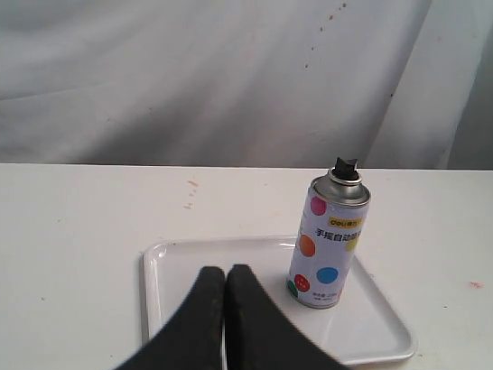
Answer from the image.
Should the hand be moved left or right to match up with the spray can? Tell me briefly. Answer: Right for the spray can.
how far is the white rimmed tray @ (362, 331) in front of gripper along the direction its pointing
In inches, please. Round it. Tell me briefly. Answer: Roughly 11 inches ahead of the tips.
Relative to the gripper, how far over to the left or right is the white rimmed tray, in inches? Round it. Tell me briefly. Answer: I'd say 6 inches right.
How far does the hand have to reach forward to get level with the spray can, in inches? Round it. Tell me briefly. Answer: 12 inches or so.
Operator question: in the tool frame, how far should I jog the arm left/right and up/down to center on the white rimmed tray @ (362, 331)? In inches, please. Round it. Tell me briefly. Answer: You'd move 6 inches right and 9 inches down.
